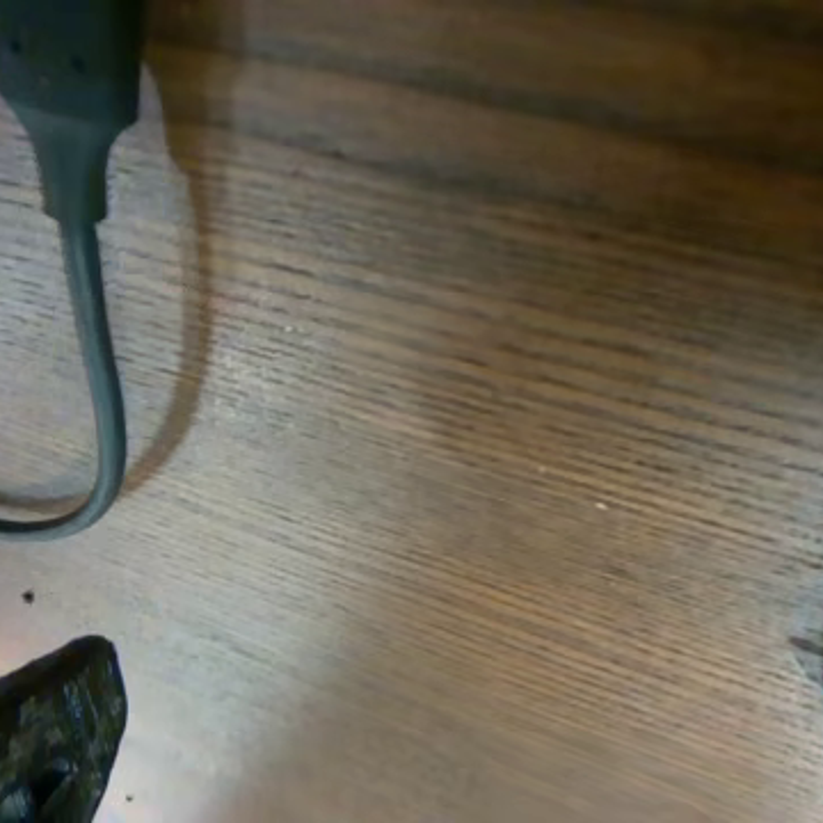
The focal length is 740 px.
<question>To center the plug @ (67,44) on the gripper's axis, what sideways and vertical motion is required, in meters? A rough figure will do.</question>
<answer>0.04 meters to the left, 0.07 meters up.</answer>
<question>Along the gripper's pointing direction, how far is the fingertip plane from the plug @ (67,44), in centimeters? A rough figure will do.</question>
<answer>1 centimeter.</answer>
